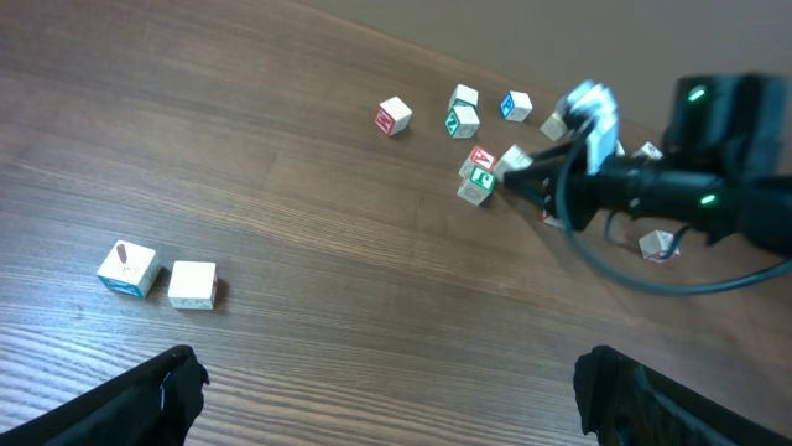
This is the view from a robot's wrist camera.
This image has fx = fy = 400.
Query: If someone pokes the right side of the small pale wooden letter cube at (477, 186) from the camera's perspective, does it slide farther or closer with respect to the whitish block at (130, 266)? Format: JSON
Result: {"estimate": "closer"}
Query: Looking from the camera, where would a wedge on the small pale wooden letter cube at (477, 186) stop it from drifting sideways into the whitish block at (130, 266), left or right? Format: JSON
Result: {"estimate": "left"}
Query: Towing the whitish block at (130, 266) and the small pale wooden letter cube at (477, 186) away from the lens together, is the small pale wooden letter cube at (477, 186) the trailing one? Format: JSON
Result: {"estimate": "no"}
